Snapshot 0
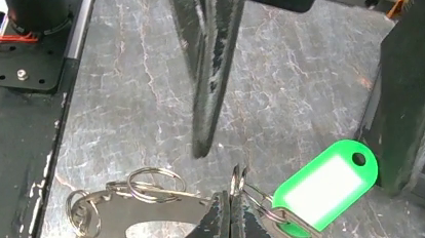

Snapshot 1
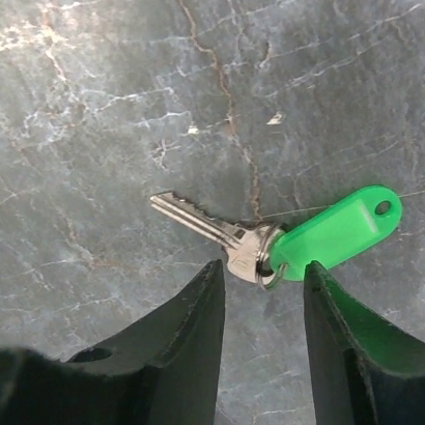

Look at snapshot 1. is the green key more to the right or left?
right

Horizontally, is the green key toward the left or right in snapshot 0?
right

